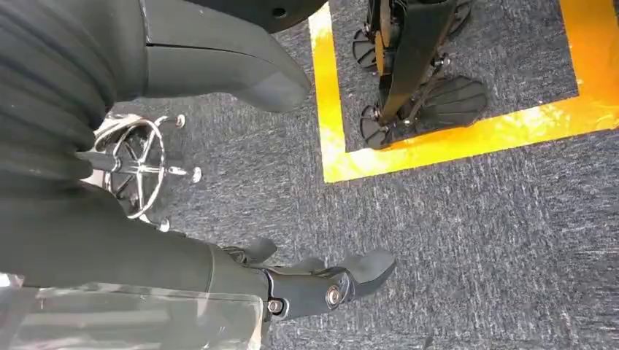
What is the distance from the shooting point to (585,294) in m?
0.48

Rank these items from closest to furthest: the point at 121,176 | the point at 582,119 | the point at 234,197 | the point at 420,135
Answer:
the point at 582,119 < the point at 420,135 < the point at 234,197 < the point at 121,176

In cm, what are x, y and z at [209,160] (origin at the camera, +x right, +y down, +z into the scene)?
(-30.9, -5.1, 97.4)

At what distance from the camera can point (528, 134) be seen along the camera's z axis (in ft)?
1.78

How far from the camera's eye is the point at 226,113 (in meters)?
0.96

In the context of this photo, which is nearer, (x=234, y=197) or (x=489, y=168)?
(x=489, y=168)

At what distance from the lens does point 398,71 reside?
1.331 feet

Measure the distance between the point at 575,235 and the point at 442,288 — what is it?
0.749 ft

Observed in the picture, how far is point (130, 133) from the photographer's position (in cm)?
112.7

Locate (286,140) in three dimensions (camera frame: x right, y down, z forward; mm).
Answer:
(-61, -96, 825)

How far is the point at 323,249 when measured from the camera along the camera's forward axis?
73.3 cm

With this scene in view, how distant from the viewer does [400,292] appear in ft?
2.06

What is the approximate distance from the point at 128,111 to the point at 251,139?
685mm

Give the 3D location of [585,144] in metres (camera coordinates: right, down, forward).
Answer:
(0.440, -0.053, 0.498)

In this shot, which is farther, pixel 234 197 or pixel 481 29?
pixel 234 197

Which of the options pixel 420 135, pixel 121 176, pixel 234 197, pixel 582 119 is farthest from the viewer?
pixel 121 176

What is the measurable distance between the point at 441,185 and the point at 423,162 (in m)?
0.06

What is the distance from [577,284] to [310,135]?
0.58m

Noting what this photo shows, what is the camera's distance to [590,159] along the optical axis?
0.49 meters

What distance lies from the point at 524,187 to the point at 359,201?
1.006 feet

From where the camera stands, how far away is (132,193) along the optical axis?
44.05 inches

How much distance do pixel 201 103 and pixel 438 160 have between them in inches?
29.93

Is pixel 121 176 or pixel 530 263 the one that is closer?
pixel 530 263
